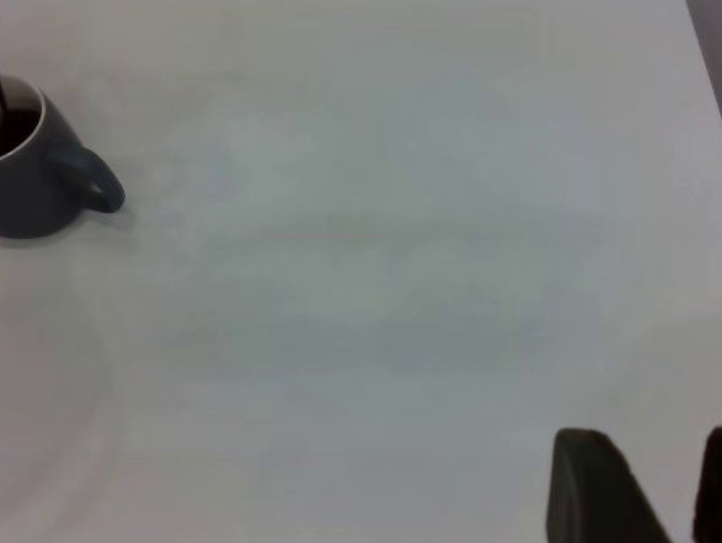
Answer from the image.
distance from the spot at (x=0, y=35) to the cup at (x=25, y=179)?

~21 centimeters

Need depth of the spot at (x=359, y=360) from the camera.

~51 centimeters

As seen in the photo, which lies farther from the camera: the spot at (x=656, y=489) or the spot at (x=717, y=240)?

the spot at (x=717, y=240)

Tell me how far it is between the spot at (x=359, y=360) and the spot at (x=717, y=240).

~28 centimeters

